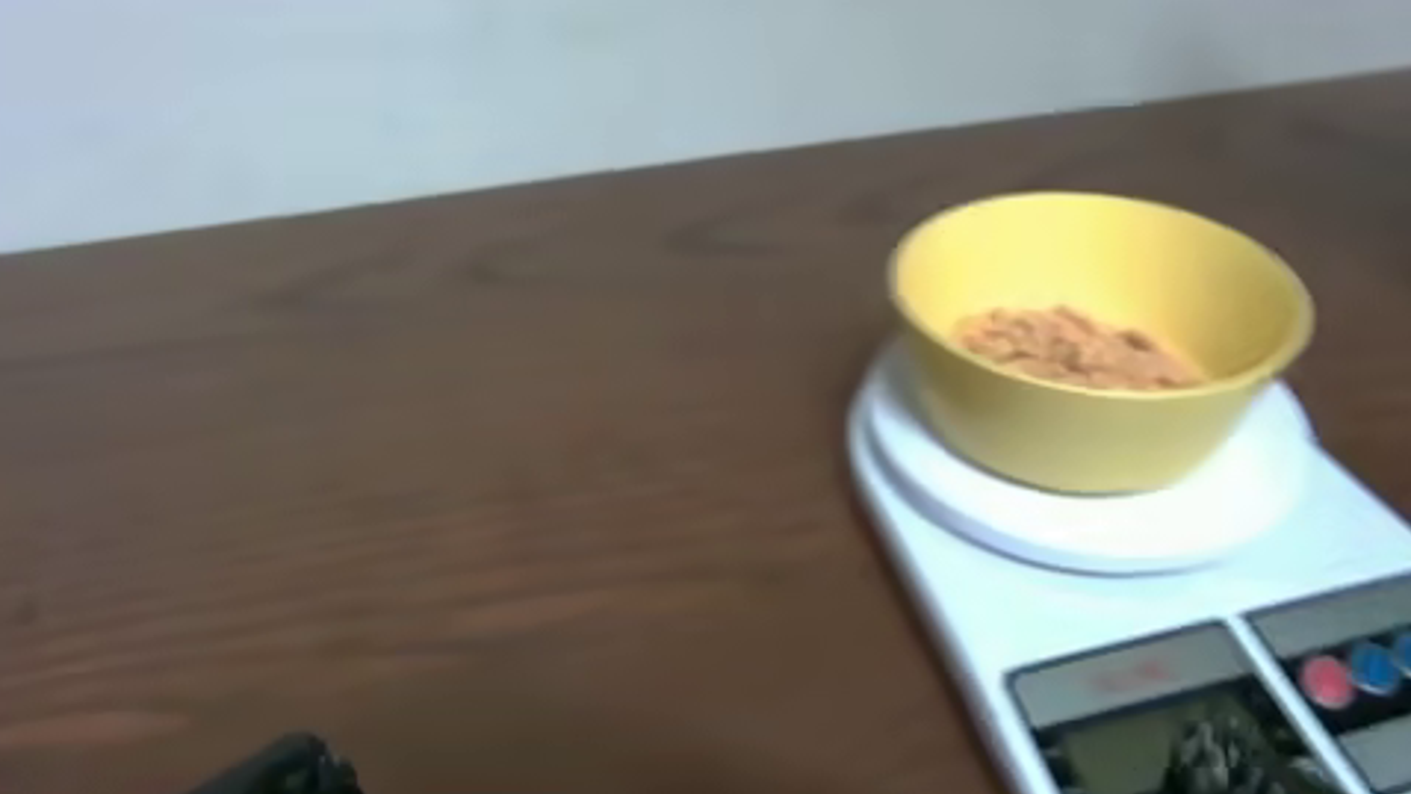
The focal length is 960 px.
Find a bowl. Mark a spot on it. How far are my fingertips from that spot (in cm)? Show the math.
Where the fingertips would meet: pixel (754, 792), depth ≈ 9.5 cm
Bowl: pixel (1102, 335), depth ≈ 32.5 cm
Ahead = object depth - fingertip depth = 32.5 - 9.5 = 23.0 cm
Right of the fingertips ≈ 11.6 cm
Down from the fingertips ≈ -7.4 cm
Total distance = √(ahead² + right² + down²) = √(23.0² + 11.6² + (-7.4)²) = 26.8 cm
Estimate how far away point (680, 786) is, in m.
0.247
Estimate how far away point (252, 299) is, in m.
0.450
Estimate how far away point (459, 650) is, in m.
0.282
